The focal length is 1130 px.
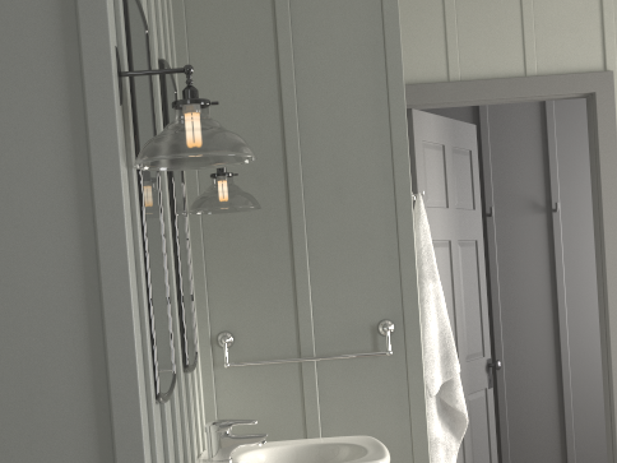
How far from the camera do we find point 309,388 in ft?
12.4

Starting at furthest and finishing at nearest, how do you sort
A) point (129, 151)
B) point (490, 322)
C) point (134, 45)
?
1. point (490, 322)
2. point (134, 45)
3. point (129, 151)

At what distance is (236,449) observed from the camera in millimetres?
3231

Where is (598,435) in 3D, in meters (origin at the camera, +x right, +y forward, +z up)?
(1.61, 6.15, -1.13)

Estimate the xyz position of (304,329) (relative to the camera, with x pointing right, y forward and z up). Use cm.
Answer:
(-1, 378, -33)

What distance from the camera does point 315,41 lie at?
3.84 metres

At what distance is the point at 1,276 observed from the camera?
79.6 inches

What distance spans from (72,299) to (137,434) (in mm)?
269

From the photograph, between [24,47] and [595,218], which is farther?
[595,218]

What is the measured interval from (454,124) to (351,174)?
1.66 meters

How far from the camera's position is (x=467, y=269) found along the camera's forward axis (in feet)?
17.6

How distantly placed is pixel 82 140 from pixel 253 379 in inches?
74.0

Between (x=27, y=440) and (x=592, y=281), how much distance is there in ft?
15.3

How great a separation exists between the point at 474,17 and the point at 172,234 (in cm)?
226

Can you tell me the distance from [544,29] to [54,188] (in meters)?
3.32

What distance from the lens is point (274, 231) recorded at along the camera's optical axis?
12.5ft

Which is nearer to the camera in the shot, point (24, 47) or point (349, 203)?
point (24, 47)

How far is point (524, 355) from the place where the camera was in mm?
6159

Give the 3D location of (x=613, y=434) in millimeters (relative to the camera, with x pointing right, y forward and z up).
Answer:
(1331, 4846, -882)

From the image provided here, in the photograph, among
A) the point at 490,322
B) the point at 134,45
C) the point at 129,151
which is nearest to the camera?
the point at 129,151

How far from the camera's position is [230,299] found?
379 centimetres

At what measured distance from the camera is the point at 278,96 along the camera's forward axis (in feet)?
12.6

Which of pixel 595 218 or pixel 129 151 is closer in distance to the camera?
pixel 129 151
